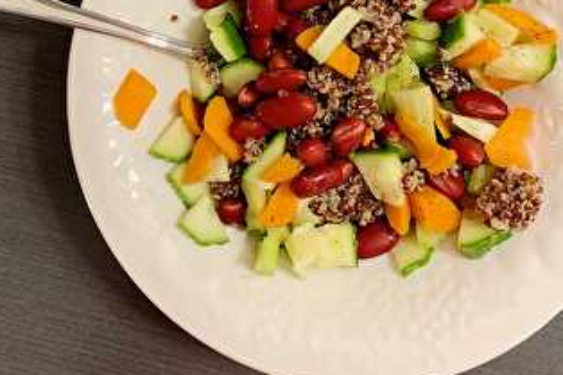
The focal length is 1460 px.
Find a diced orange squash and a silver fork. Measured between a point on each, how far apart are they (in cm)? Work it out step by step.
Diced orange squash: at (221, 128), depth: about 51.4 cm
Silver fork: at (43, 8), depth: about 51.0 cm
Offset across the image: about 7.5 cm
Depth offset = 51.4 - 51.0 = 0.4 cm
Total distance = sqrt(offset across the image^2 + depth offset^2) = sqrt(7.5^2 + 0.4^2) = 7.5 cm
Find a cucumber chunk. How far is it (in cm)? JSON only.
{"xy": [382, 174], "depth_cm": 50.0}
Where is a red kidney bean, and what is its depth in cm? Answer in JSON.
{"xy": [321, 178], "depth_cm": 50.1}
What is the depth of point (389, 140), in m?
0.509
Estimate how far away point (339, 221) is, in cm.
51.1
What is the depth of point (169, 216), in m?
0.515
